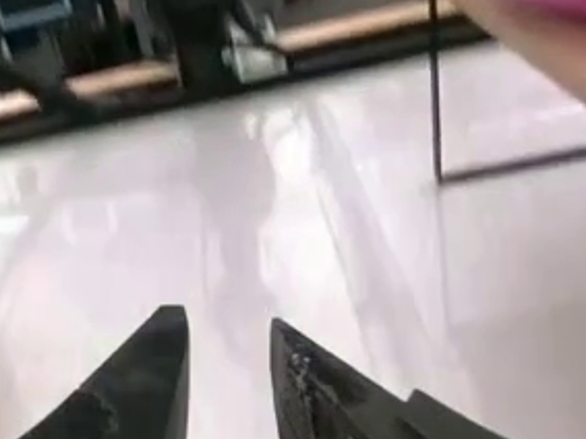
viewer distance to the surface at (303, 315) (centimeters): 40
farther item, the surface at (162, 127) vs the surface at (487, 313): surface at (162, 127)
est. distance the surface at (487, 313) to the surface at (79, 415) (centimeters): 34
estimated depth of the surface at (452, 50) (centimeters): 69
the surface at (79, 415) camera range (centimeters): 7
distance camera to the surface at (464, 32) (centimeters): 70
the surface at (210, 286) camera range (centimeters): 43
